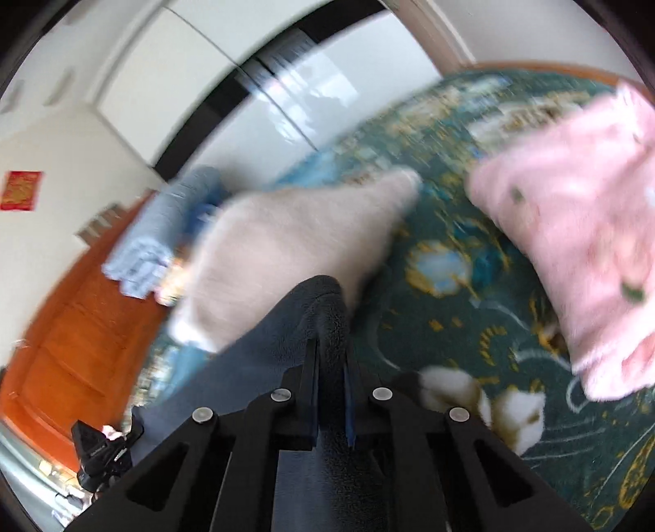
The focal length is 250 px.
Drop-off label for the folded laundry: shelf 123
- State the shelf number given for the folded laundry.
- Shelf 123
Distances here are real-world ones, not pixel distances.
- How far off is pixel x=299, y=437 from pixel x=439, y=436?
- 0.043 m.
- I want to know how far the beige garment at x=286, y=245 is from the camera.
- 0.275 m.
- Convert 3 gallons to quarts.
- 12 quarts
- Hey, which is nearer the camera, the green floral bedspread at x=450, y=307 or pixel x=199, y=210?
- The green floral bedspread at x=450, y=307.
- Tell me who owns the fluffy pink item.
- The photo can't show who owns it.
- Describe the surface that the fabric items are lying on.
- They are lying on a bed with a dark green floral cover.
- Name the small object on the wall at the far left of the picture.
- A red paper decoration with gold markings
